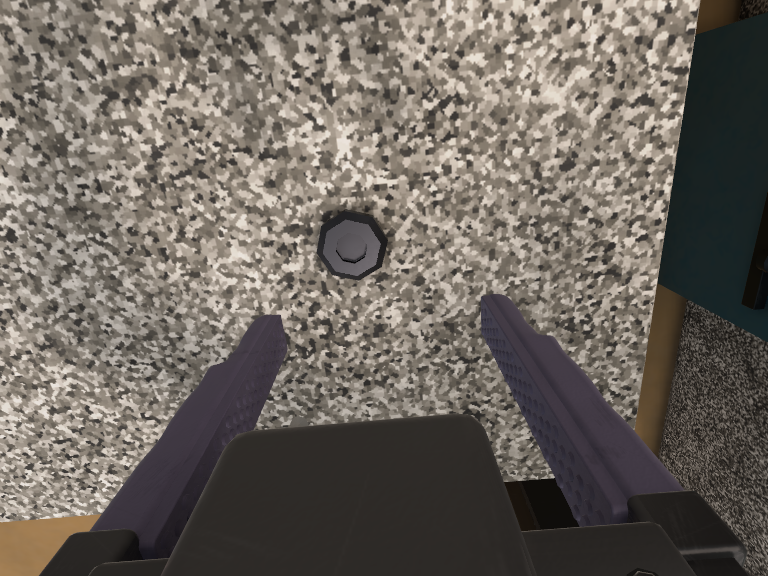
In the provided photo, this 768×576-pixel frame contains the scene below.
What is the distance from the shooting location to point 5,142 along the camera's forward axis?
26.1 cm

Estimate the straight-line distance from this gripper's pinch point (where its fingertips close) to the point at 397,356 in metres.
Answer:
0.157

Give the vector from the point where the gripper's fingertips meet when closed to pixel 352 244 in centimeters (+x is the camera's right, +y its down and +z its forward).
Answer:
(-2.1, -4.4, 11.1)

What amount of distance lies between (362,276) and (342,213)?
0.046 metres

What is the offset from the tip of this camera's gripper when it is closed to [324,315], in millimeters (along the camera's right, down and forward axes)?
(-44, 6, 138)

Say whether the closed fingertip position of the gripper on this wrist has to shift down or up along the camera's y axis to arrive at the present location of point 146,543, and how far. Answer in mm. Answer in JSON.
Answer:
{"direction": "down", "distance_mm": 31}

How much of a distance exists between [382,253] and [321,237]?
0.043 meters

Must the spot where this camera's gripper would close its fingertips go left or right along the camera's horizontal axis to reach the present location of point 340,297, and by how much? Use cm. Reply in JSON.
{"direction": "left", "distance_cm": 3.1}

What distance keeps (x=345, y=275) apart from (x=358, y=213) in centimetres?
4.4

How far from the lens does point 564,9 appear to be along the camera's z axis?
238 millimetres

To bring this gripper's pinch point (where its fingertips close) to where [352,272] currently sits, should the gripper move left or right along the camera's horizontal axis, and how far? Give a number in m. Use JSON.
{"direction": "left", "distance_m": 0.021}

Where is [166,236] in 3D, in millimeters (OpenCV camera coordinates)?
(-152, -36, 284)

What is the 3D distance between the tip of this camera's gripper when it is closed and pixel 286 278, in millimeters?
147

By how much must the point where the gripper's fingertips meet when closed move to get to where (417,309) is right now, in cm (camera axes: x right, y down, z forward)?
(2.6, 0.2, 13.7)

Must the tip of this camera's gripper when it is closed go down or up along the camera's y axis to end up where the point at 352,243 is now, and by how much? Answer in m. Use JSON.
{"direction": "up", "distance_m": 0.045}

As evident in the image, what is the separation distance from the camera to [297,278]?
0.296 metres

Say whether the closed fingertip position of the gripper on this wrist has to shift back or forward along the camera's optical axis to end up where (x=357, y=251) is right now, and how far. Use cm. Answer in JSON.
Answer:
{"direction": "forward", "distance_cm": 11.3}

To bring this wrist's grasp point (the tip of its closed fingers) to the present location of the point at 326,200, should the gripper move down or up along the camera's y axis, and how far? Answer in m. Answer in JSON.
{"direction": "up", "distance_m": 0.074}

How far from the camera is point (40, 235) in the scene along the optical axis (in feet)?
0.927

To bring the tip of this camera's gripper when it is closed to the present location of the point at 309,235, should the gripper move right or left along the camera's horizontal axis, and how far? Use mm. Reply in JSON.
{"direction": "left", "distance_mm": 51}
